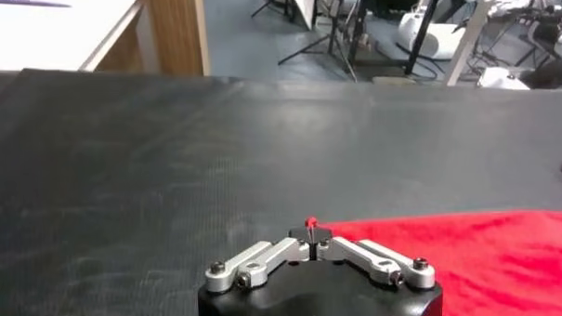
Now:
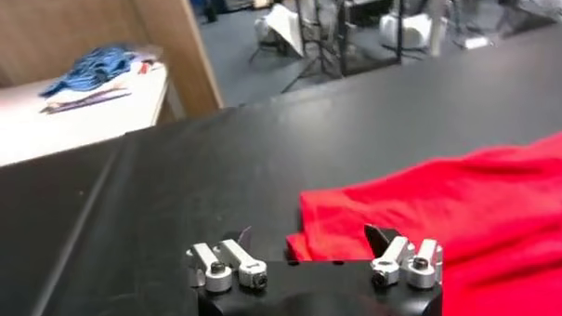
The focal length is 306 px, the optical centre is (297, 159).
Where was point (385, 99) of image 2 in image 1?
[457, 140]
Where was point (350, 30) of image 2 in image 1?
[366, 16]
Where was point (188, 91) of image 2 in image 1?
[166, 29]
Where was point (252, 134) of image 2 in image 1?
[237, 139]
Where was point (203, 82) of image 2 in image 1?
[189, 23]
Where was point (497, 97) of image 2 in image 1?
out of view
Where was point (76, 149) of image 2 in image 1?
out of view
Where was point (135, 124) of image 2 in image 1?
[54, 56]
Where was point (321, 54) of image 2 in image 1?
[333, 33]
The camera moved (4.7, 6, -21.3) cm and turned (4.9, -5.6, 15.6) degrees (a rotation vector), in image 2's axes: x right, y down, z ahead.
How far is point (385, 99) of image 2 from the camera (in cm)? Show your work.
In image 1: (457, 140)
Lens distortion: small
Without the rotation = (457, 140) rotated by (-4.9, 5.6, -15.6) degrees = (487, 117)
Parallax in x = 487 − 385 = 102 px
Pixels from centre = 487 − 297 = 190 px
Depth = (focal length × move right − pixels from centre × move ahead) / parallax = (306 × 4.7 − 190 × (-21.3)) / 102 = (1438.2 − (-4047)) / 102 = 5485.2 / 102 = 53.8 cm
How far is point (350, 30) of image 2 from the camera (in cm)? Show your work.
In image 1: (366, 16)
Lens distortion: small
Without the rotation = (366, 16) rotated by (-4.9, 5.6, -15.6) degrees = (357, 27)
Parallax in x = 357 − 350 = 7 px, too small to triangulate
Depth by eye ≈ 359.9 cm
